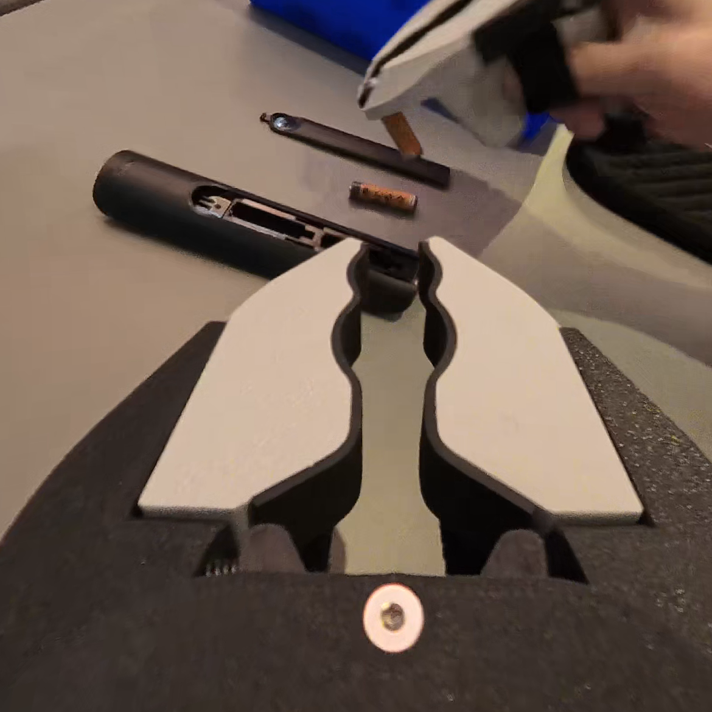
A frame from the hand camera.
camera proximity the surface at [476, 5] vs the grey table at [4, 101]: the surface at [476, 5]
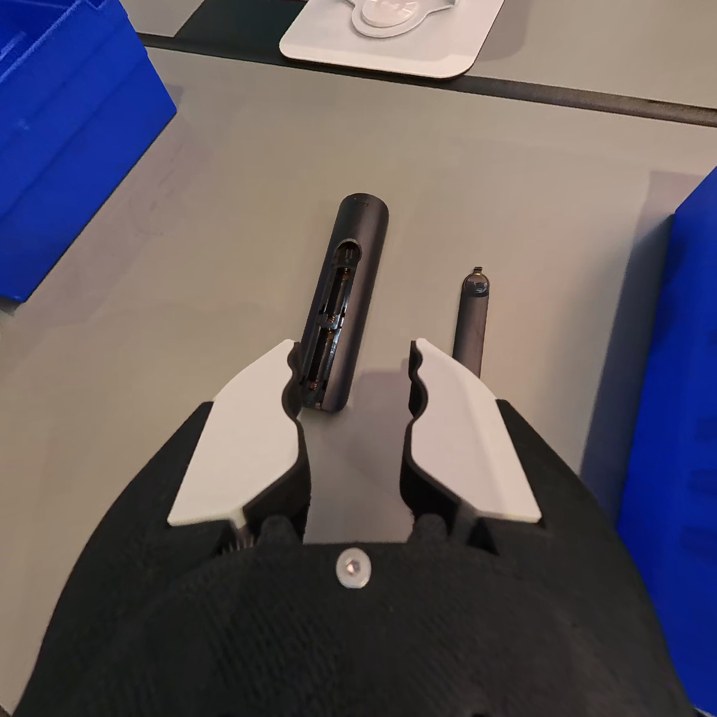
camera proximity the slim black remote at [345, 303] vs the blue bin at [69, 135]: the slim black remote
